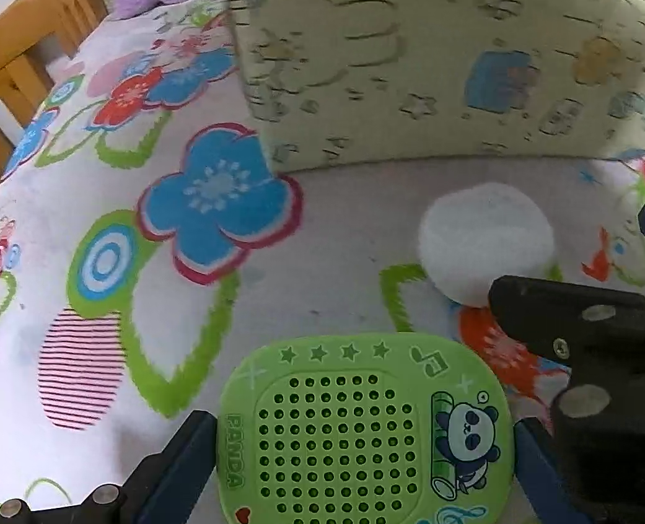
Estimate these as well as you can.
Guess how far the white case near (484, 244) is from the lens.
A: 51 cm B: 13 cm C: 25 cm
B
Give me the range from the camera to the lime-green panda speaker near (365, 452).
A: 3 cm B: 10 cm C: 6 cm D: 2 cm
B
Could you tell me how far apart the white case near (484, 244) and the pale yellow cartoon-print box near (458, 65) really are?
A: 3 cm B: 7 cm C: 15 cm
B
Which is closer: the spot at (580, 243), the bright floral cloth near (111, 263)?
A: the bright floral cloth near (111, 263) B: the spot at (580, 243)
B
The spot at (310, 143) from the bright floral cloth near (111, 263), distance?
A: 11 cm B: 17 cm C: 7 cm D: 26 cm
A
What's the camera's distance to the spot at (494, 300)?
A: 10 cm B: 17 cm C: 47 cm D: 28 cm
A
